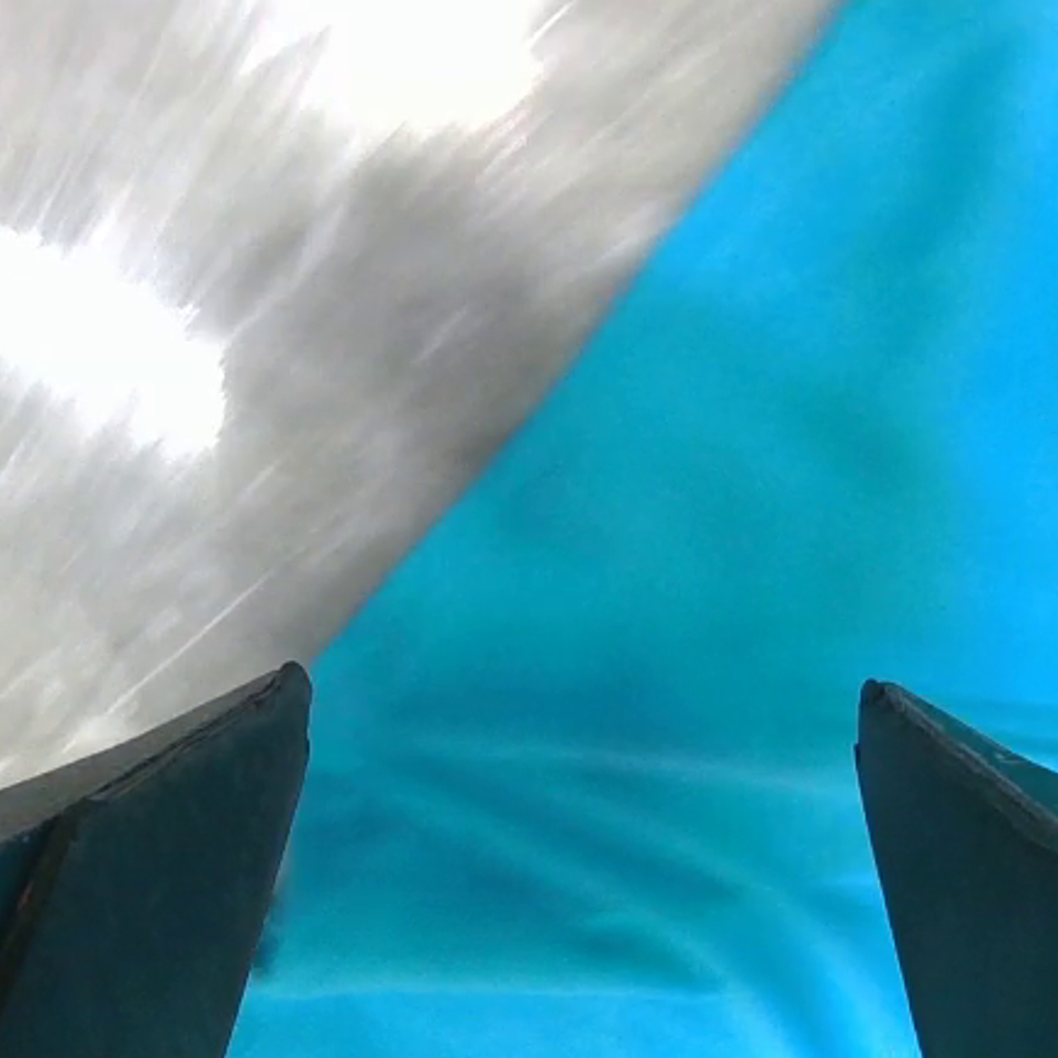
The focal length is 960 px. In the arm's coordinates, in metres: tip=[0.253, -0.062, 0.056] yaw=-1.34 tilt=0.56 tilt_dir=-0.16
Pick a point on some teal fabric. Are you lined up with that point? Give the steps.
Teal fabric: pixel (993, 405)
Going straight down, the gripper lands at: (537, 587)
Gap right in the picture ≈ 0.094 m
Gap up in the picture ≈ 0.034 m
Picture right, in the arm's axes = (cos(yaw), sin(yaw)) = (cos(-1.34), sin(-1.34)) = (0.229, -0.973)
Picture up, in the arm's axes = (-sin(yaw), cos(yaw)) = (0.973, 0.229)
Move = gap right × picture right + gap up × picture up = 0.094 × (0.229, -0.973) + 0.034 × (0.973, 0.229) = (0.055, -0.084) m
New position = tip + move = (0.253, -0.062) + (0.055, -0.084) = (0.308, -0.146) m
Length of the move = √(0.055² + (-0.084)²) = 0.100 m
Lined up (within 0.02 m)? 0.100 ≥ 0.02, so no
